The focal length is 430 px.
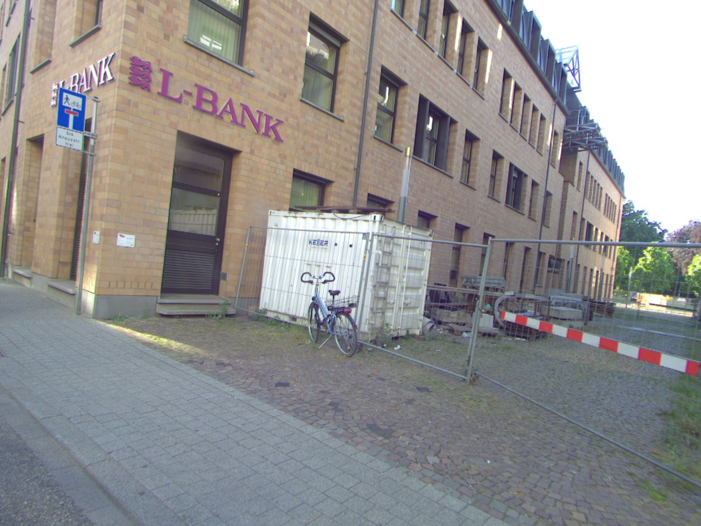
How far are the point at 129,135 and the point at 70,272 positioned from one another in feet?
12.2

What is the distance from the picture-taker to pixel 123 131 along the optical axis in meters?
7.85

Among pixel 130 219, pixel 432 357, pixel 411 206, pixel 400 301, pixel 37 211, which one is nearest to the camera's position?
pixel 432 357

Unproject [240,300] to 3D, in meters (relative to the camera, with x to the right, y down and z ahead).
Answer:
(-2.51, 0.82, 9.97)

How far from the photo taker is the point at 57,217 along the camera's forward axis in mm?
9482

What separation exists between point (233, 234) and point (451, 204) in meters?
10.1

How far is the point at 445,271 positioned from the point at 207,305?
10.6 metres

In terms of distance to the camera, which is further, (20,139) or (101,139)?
(20,139)

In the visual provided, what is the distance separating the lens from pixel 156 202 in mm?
8356

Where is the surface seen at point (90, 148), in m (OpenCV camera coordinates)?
(-4.73, -2.00, 8.09)

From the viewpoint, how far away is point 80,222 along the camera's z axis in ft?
31.6

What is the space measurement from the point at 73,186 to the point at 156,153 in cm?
279

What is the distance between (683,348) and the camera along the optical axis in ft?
44.3

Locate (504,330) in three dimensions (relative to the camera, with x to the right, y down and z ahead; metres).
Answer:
(4.74, 1.99, 13.04)

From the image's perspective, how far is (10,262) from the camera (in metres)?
12.2

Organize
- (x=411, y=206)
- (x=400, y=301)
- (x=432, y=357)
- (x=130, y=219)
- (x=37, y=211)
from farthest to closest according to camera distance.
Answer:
(x=411, y=206) → (x=37, y=211) → (x=400, y=301) → (x=130, y=219) → (x=432, y=357)

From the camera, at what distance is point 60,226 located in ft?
31.3

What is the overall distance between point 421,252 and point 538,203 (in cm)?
1932

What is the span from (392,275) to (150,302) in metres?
4.70

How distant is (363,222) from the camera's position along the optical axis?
324 inches

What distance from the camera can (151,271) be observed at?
839 centimetres

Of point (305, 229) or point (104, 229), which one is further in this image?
point (305, 229)

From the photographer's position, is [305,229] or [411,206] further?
[411,206]
